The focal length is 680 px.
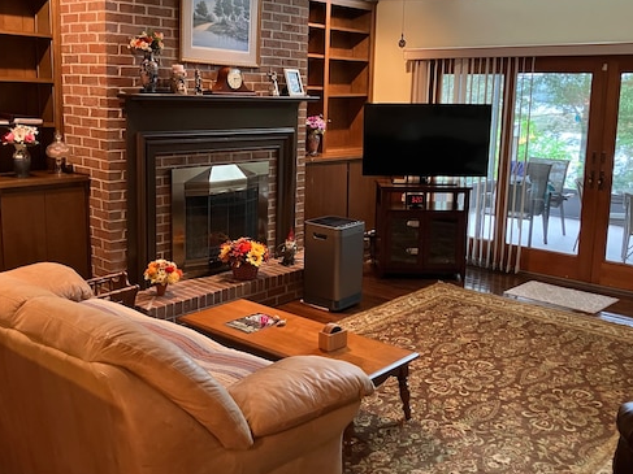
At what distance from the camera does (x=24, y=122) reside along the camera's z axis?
4.35 metres

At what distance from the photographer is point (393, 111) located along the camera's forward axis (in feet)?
18.7

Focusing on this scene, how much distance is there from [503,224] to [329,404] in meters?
4.37

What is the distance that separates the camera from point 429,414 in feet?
11.1

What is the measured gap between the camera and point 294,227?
219 inches

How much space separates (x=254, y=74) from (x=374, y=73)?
7.19 ft

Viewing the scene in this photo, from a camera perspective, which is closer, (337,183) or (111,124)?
(111,124)

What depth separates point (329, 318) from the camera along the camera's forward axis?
478cm

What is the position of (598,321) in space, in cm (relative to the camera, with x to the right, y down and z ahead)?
(198, 59, 481)

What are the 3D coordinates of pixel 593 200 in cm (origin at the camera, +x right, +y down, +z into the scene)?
(231, -30, 567)

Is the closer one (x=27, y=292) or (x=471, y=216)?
(x=27, y=292)

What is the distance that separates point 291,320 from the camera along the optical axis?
3431 millimetres

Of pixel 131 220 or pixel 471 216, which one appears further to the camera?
pixel 471 216

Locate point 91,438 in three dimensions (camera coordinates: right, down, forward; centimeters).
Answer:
(-63, 56, 193)

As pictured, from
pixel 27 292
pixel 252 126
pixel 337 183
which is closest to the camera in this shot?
pixel 27 292

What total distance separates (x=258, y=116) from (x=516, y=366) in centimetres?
255

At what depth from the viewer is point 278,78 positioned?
5261 mm

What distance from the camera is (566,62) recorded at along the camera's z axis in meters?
5.65

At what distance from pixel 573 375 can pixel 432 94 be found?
11.2 feet

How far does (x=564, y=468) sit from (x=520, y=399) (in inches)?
25.5

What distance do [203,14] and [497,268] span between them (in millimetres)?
3463

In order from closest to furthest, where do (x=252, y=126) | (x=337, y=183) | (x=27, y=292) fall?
(x=27, y=292), (x=252, y=126), (x=337, y=183)

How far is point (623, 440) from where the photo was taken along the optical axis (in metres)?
2.31
